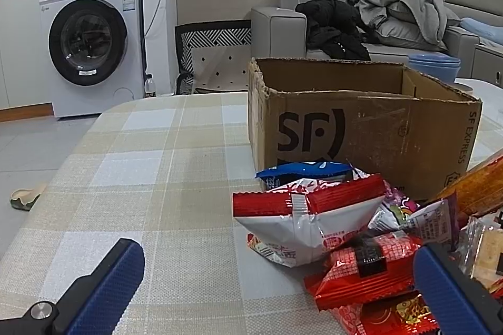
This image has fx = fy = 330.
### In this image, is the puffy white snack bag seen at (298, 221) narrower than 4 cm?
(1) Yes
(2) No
2

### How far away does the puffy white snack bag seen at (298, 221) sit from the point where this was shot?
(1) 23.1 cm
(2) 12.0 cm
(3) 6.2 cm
1

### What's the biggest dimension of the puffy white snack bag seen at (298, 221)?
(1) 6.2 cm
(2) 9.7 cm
2

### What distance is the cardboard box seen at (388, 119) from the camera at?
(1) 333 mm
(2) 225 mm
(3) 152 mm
1

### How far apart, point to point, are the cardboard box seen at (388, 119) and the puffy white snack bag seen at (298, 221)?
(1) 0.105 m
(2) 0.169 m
2

